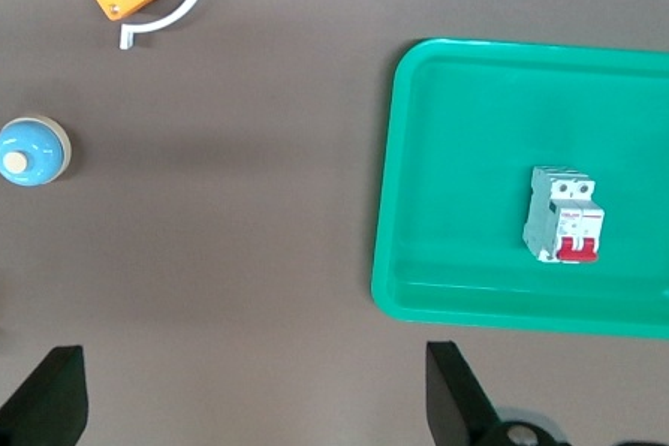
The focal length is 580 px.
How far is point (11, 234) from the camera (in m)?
0.563
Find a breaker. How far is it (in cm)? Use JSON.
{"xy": [564, 219], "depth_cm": 46.9}
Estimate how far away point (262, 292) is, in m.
0.573
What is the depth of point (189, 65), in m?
0.509
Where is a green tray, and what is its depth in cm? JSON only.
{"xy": [668, 129], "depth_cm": 51.0}
